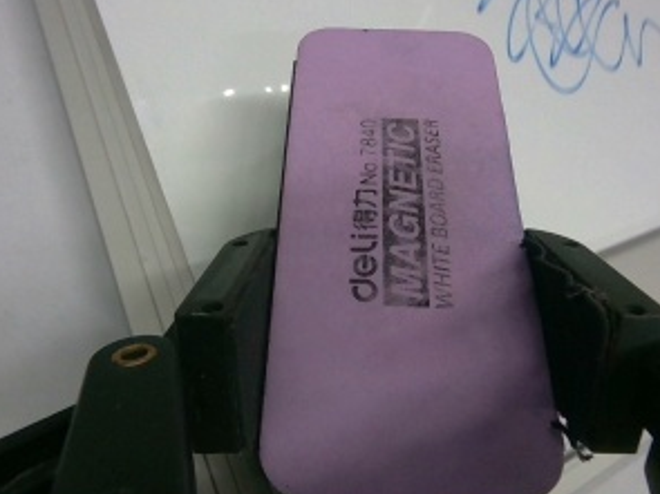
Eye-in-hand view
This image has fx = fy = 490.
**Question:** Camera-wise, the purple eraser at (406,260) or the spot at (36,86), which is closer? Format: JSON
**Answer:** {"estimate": "purple eraser at (406,260)"}

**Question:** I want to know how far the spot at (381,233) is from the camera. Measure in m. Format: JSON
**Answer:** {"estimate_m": 0.092}

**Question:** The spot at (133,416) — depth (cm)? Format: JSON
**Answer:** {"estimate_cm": 5.5}

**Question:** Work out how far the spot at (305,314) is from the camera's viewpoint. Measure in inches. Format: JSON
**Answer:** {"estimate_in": 3.4}

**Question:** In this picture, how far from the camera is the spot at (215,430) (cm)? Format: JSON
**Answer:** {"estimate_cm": 7.4}

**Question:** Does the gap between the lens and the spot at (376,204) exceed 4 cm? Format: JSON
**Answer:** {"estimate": true}

